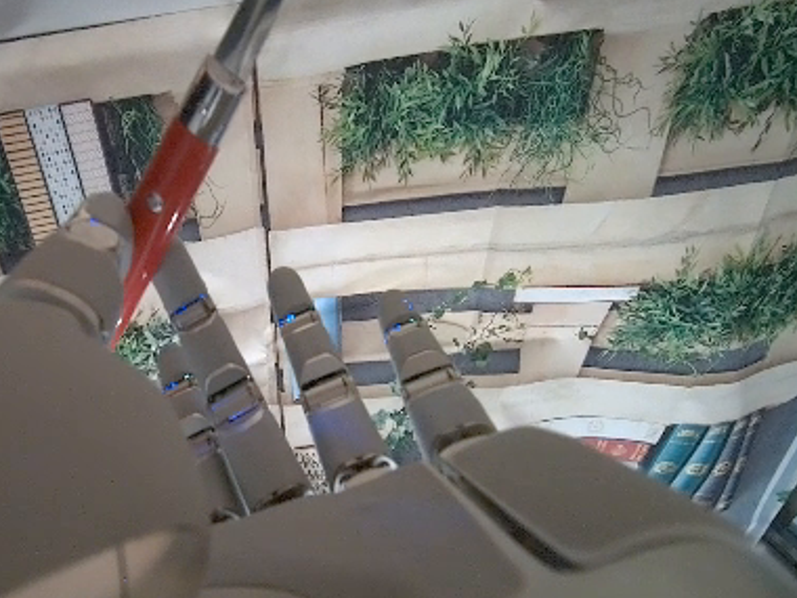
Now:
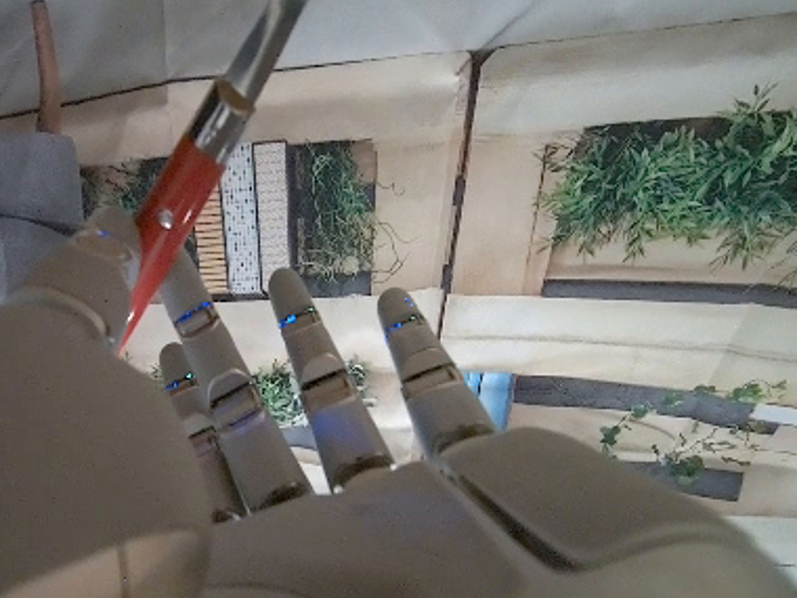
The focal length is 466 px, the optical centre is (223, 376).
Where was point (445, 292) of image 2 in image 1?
[266, 230]
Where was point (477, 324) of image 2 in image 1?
[299, 255]
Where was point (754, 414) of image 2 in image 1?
[515, 298]
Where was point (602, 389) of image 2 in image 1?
[407, 297]
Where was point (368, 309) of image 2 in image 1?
[203, 256]
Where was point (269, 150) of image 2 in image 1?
[76, 110]
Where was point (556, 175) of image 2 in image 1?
[332, 112]
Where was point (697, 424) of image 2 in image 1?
[480, 315]
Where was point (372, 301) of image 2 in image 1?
[205, 247]
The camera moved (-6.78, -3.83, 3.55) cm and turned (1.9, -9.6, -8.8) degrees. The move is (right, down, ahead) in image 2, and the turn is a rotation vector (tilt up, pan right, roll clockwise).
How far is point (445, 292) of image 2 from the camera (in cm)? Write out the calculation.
Same point in image 1: (266, 230)
Lens distortion: small, but non-square pixels can throw off triangulation
Depth ≈ 45.6 cm
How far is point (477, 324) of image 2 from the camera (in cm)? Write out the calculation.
Same point in image 1: (299, 255)
Lens distortion: small, but non-square pixels can throw off triangulation
Depth ≈ 46.3 cm
